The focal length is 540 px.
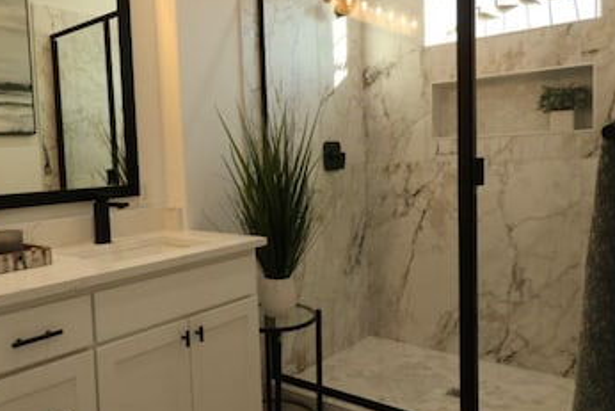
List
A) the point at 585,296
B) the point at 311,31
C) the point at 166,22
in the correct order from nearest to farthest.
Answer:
the point at 585,296
the point at 166,22
the point at 311,31

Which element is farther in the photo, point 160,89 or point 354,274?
point 354,274

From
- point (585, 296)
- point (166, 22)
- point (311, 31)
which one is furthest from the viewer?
point (311, 31)

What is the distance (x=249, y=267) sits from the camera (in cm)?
192

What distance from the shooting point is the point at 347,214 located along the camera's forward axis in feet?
10.1

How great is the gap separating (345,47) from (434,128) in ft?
2.18

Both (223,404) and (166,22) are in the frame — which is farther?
(166,22)

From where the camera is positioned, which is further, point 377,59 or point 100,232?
point 377,59

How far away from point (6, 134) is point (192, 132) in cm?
72

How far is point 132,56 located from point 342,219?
4.83ft

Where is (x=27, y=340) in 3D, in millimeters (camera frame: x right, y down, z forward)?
(-685, 329, 1271)

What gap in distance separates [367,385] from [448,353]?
589mm

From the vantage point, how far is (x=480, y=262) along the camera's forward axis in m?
2.85

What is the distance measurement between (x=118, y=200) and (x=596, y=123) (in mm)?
2176

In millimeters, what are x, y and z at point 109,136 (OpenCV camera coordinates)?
(-769, -269, 2019)

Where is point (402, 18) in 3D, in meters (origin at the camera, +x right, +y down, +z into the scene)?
(0.51, -1.03, 2.98)

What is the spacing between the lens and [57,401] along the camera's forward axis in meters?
1.35

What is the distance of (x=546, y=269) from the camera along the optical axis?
275cm

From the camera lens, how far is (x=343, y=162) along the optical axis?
3005 millimetres

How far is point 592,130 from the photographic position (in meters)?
2.59

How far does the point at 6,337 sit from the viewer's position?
48.7 inches

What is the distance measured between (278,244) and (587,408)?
1477mm

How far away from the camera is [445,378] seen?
8.95 feet
